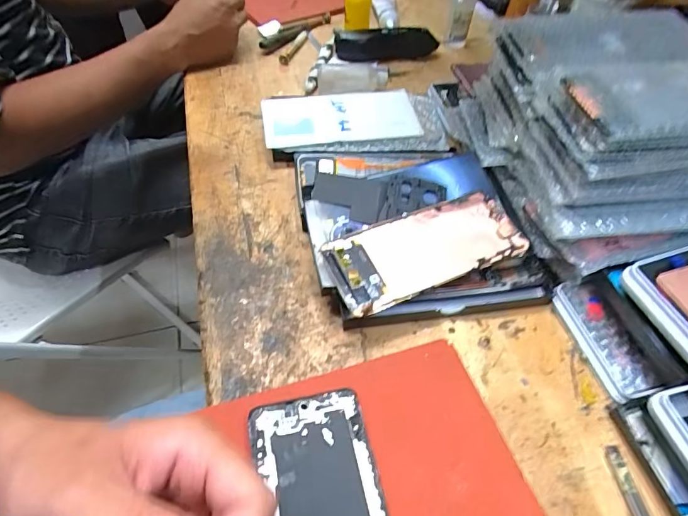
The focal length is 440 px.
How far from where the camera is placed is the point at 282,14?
2.295ft

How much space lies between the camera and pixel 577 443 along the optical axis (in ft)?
0.963

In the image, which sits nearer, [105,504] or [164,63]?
[105,504]

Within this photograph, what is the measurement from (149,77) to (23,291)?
432 mm

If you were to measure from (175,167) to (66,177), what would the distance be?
0.154 meters

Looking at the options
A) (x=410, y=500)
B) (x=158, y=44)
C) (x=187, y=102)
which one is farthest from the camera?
(x=187, y=102)

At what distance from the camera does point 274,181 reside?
1.433ft

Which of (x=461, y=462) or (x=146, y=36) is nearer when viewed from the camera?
(x=461, y=462)

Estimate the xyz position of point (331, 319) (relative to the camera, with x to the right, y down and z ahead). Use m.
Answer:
(-0.010, 0.049, 0.347)

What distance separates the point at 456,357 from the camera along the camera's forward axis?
32.5 cm

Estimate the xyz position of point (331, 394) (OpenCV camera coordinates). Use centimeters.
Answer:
(-0.8, 9.1, 29.4)

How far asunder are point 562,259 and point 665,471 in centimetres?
15.0

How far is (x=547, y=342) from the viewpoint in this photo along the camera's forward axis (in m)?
0.341

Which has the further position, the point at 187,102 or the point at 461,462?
the point at 187,102

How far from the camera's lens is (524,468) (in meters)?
0.283

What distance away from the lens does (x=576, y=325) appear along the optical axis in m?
0.334

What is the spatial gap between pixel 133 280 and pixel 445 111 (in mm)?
983

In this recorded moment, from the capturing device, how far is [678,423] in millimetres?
268

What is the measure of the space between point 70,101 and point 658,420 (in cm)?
60.2

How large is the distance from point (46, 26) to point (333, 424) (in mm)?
599

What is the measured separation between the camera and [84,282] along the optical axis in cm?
68.4

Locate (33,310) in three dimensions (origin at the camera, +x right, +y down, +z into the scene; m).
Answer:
(-0.461, 0.078, 0.653)

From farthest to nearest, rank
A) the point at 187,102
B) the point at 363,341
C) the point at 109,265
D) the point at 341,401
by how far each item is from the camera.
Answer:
1. the point at 109,265
2. the point at 187,102
3. the point at 363,341
4. the point at 341,401
